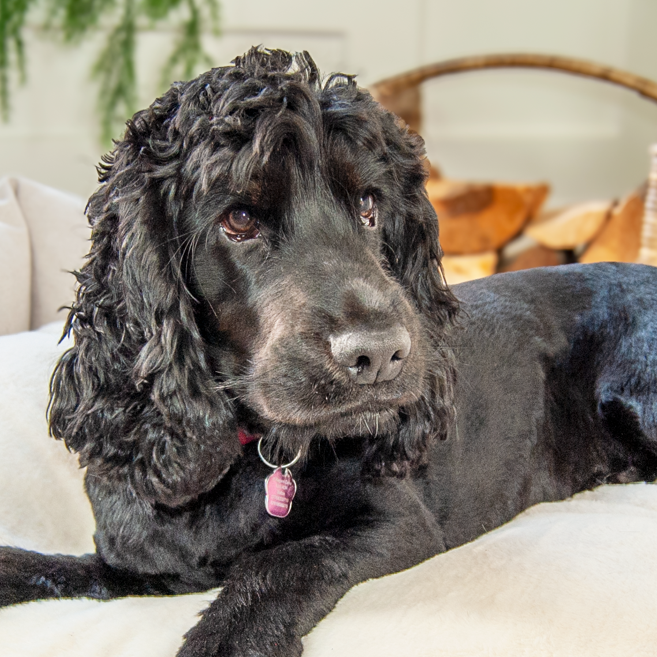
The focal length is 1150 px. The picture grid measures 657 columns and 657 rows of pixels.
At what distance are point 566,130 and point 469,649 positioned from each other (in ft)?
14.6

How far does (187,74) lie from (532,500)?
9.69 feet

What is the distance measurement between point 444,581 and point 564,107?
170 inches

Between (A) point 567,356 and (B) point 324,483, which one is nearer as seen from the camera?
(B) point 324,483

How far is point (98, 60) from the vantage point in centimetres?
466

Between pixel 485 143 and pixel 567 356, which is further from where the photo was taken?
pixel 485 143

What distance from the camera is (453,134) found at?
541 centimetres

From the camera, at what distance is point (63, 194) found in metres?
3.11

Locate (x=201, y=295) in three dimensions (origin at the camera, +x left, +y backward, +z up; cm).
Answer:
(18, -168, 5)

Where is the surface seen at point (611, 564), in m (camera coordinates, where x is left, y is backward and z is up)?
(-0.42, -1.70, -0.35)

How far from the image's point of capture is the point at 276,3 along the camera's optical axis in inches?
194

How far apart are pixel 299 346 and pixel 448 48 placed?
411 centimetres

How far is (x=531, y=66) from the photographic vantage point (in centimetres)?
401

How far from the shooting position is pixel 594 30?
5.64 meters

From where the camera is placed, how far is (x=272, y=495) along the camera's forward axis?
1.72m

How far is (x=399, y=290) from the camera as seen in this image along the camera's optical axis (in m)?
1.65

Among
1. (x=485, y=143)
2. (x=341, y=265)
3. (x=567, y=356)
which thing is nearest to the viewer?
(x=341, y=265)

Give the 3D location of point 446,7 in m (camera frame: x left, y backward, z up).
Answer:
(-0.53, -5.30, 1.45)

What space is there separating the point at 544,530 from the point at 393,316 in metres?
0.54

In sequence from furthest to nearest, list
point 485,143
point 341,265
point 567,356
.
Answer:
1. point 485,143
2. point 567,356
3. point 341,265

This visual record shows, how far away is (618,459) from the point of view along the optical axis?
2292 millimetres

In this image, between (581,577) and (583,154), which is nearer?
(581,577)

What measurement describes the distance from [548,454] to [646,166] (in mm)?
3918
